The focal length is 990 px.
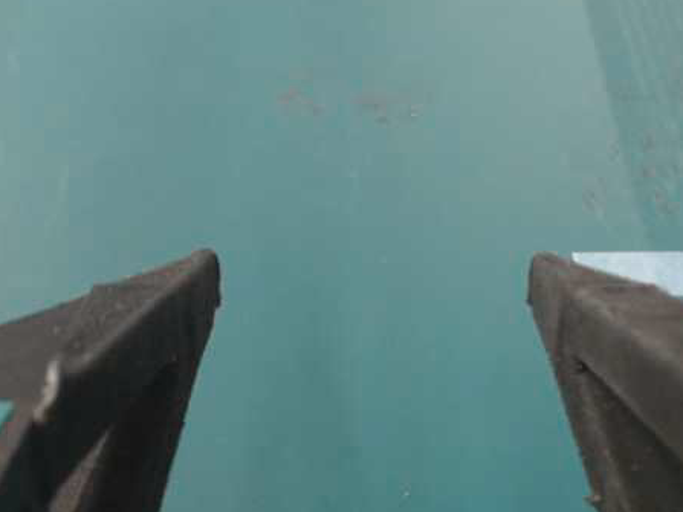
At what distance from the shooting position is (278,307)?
0.302m

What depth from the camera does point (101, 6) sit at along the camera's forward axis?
38.6 cm

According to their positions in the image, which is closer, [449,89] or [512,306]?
[512,306]

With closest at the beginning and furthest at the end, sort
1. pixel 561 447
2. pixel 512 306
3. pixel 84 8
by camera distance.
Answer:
pixel 561 447 → pixel 512 306 → pixel 84 8

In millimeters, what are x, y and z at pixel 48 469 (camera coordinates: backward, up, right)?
(-93, -20, -27)

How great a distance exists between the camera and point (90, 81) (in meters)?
0.359

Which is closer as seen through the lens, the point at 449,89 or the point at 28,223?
the point at 28,223

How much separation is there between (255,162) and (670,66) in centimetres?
17.0

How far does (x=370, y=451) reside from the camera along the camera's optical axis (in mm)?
273

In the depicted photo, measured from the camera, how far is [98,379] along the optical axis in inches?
4.11

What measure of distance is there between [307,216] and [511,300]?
0.071m

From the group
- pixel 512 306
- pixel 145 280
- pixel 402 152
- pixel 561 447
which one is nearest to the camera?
pixel 145 280

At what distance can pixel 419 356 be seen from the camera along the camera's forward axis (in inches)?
11.57

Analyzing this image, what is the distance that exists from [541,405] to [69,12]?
23.4 cm

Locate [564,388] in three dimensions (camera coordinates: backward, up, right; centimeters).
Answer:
(-14.1, -1.9, 3.2)

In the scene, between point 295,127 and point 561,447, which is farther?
point 295,127

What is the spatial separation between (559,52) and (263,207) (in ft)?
0.465

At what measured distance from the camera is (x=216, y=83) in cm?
36.3

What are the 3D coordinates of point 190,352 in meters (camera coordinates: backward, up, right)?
(-0.144, -0.014, -0.022)

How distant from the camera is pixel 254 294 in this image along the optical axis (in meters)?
0.304

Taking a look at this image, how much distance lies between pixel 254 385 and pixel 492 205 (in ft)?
0.347

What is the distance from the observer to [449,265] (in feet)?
1.039

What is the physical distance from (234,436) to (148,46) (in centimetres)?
16.8
